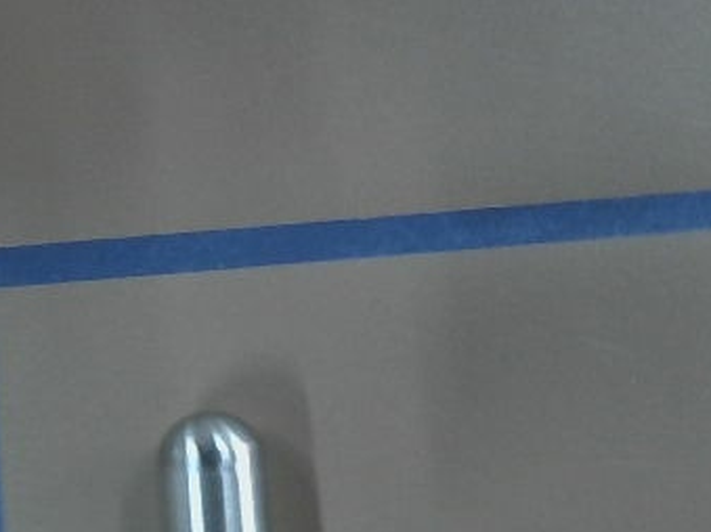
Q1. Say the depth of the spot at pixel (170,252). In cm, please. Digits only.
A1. 23.7

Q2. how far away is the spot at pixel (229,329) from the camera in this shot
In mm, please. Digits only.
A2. 234

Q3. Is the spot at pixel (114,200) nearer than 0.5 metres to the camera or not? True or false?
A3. True

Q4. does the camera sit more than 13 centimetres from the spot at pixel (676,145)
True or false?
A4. True

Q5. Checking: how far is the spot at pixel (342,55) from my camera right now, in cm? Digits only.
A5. 24.3

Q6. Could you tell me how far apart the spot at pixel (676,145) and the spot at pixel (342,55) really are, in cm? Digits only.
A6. 8.4

